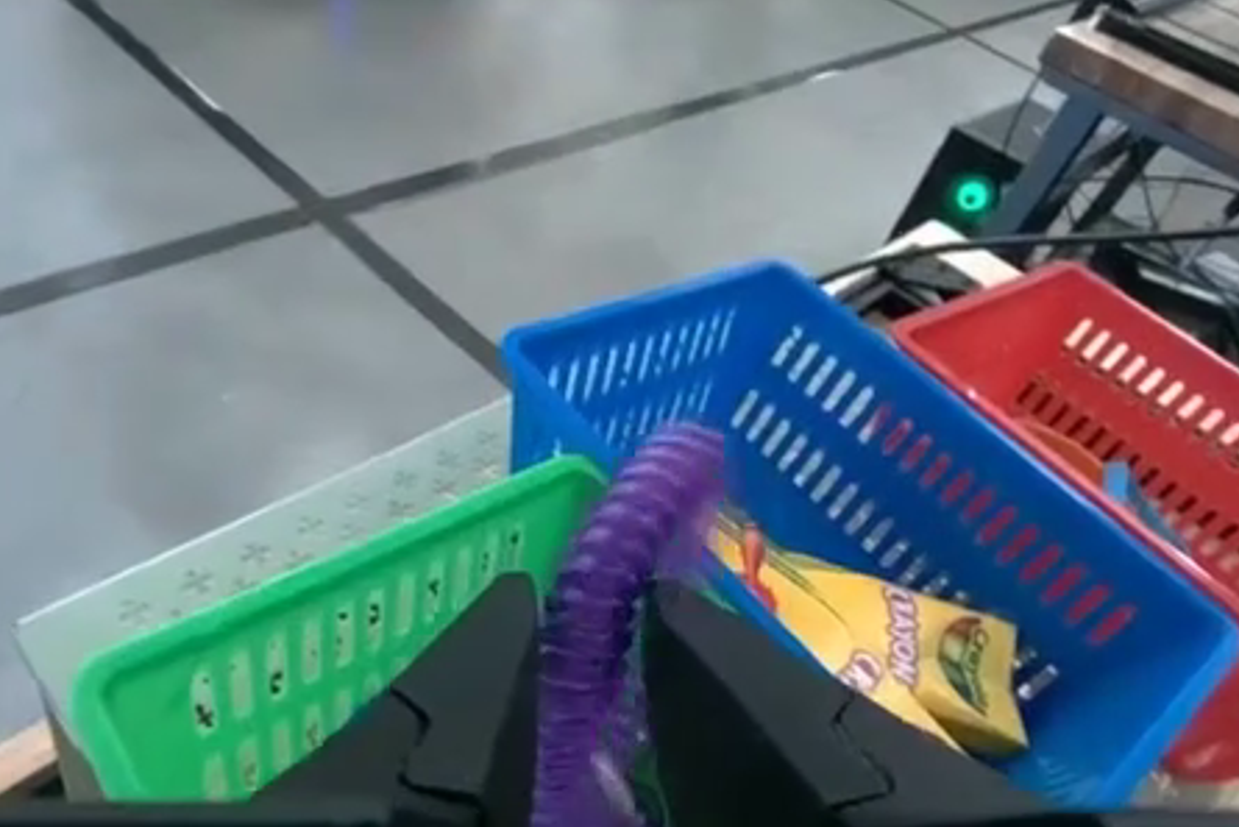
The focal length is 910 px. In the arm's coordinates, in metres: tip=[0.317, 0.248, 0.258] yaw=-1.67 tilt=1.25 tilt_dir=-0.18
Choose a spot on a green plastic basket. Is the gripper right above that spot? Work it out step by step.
Green plastic basket: at (318, 650)
Going straight down, the gripper lands at: (580, 654)
Offset right in the image ≈ -0.033 m
Offset up in the image ≈ 0.036 m
Image right, in the arm's axes = (cos(yaw), sin(yaw)) = (cos(-1.67), sin(-1.67)) = (-0.099, -0.995)
Image up, in the arm's axes = (-sin(yaw), cos(yaw)) = (0.995, -0.099)
Move = offset right × image right + offset up × image up = -0.033 × (-0.099, -0.995) + 0.036 × (0.995, -0.099) = (0.039, 0.029) m
Target = tip + move = (0.317, 0.248) + (0.039, 0.029) = (0.356, 0.277) m
Length of the move = √(0.039² + 0.029²) = 0.049 m
Lined up (within 0.02 m)? 0.049 ≥ 0.02, so no
